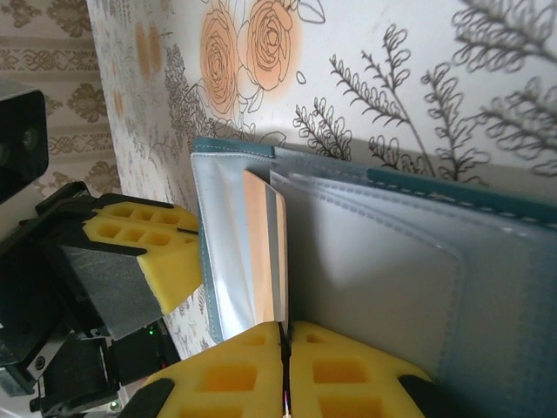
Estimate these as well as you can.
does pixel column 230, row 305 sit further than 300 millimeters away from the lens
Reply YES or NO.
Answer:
NO
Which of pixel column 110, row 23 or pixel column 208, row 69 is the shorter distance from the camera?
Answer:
pixel column 208, row 69
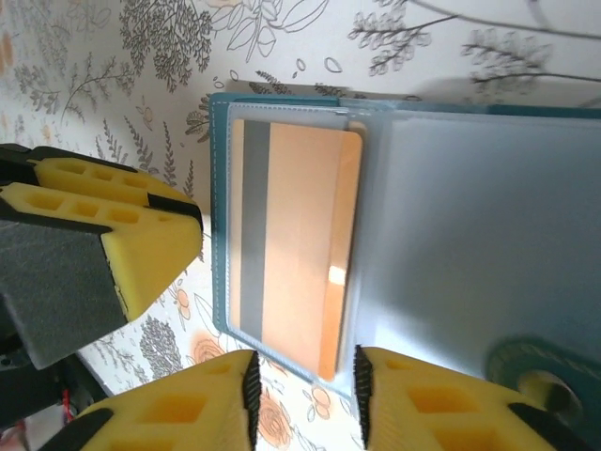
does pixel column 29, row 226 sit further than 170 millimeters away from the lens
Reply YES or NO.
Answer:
NO
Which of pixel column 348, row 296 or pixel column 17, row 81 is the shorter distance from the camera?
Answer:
pixel column 348, row 296
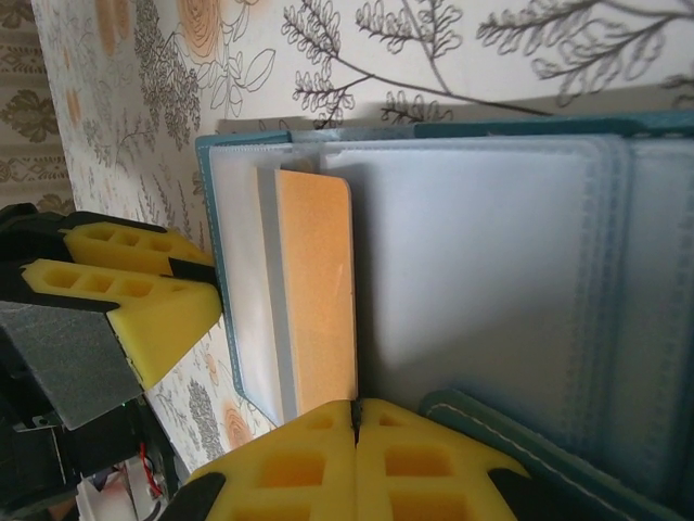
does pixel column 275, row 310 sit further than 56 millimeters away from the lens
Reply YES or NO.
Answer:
YES
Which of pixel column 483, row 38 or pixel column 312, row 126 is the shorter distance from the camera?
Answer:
pixel column 483, row 38
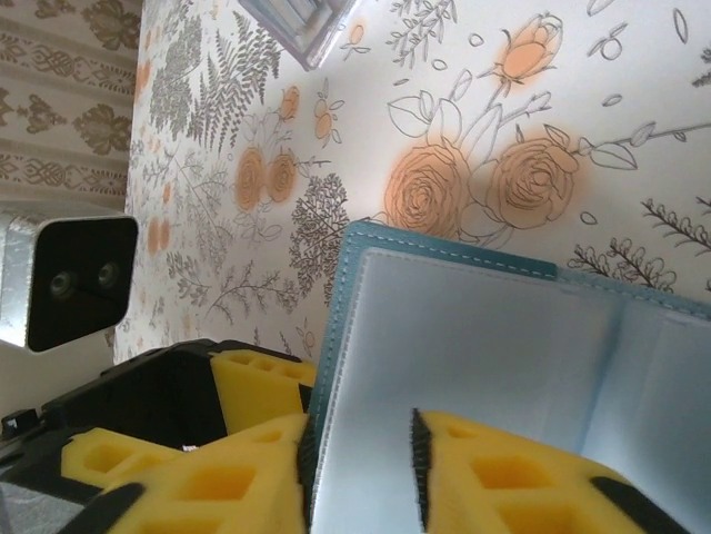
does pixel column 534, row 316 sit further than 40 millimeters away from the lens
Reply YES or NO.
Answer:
YES
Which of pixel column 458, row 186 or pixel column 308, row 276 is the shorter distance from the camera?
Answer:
pixel column 458, row 186
